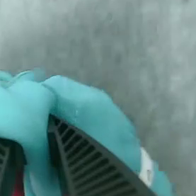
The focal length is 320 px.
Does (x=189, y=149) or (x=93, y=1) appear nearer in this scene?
(x=189, y=149)

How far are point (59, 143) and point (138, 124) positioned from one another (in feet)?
0.495

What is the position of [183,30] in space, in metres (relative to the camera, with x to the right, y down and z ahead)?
(0.067, -0.054, 0.261)

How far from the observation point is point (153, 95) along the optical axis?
259 mm

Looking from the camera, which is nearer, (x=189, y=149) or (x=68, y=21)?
(x=189, y=149)

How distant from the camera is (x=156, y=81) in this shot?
260mm

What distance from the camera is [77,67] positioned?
0.277 meters

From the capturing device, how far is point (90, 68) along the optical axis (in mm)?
274

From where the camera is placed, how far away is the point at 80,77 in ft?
0.904

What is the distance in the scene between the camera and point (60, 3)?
29.2 centimetres

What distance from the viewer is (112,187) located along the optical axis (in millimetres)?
92

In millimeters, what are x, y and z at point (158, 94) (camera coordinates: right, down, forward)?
(46, -3, 258)

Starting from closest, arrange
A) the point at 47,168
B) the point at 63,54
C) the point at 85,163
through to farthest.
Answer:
1. the point at 85,163
2. the point at 47,168
3. the point at 63,54

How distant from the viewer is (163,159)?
0.249 metres

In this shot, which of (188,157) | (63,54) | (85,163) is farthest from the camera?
(63,54)

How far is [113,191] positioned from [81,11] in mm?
221

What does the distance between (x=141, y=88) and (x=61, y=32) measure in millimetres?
88

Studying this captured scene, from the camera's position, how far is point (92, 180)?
9.6 centimetres

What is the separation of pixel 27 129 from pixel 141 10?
7.37 inches

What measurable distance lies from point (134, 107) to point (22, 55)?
0.376ft

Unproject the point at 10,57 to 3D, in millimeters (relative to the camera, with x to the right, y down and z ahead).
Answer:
(-83, -38, 295)

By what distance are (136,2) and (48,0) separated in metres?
0.083

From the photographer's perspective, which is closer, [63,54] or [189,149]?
[189,149]
